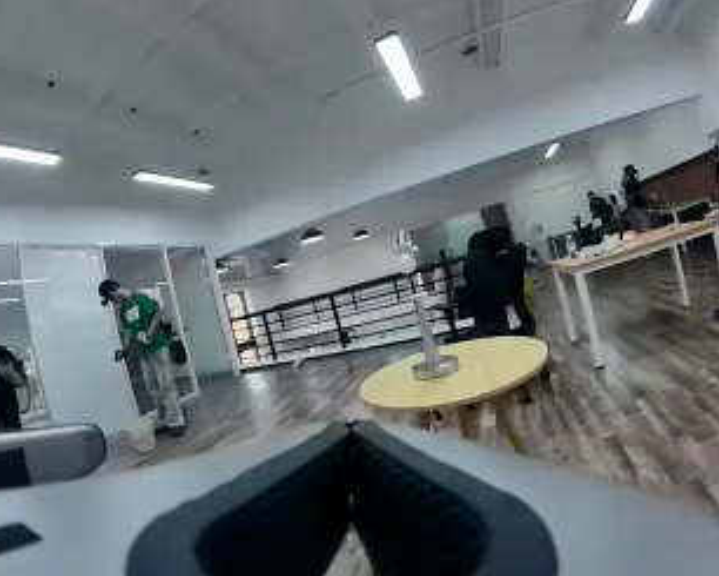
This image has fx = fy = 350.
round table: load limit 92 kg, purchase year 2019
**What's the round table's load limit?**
92 kg

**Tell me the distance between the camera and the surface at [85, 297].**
12.5 feet

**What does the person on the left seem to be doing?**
They seem to be standing by the glass partition looking down, perhaps cleaning, with a pale bucket or bin at their feet.

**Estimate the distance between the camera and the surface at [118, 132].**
12.7 feet

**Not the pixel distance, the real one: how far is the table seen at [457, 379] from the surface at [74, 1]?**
12.6 feet

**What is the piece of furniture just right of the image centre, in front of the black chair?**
It is a round table with a pale yellow top.

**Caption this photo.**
A gripper's view of a bright office with a round yellow table, a long desk and a person in a green shirt.

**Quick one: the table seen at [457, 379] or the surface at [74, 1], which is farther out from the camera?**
the surface at [74, 1]

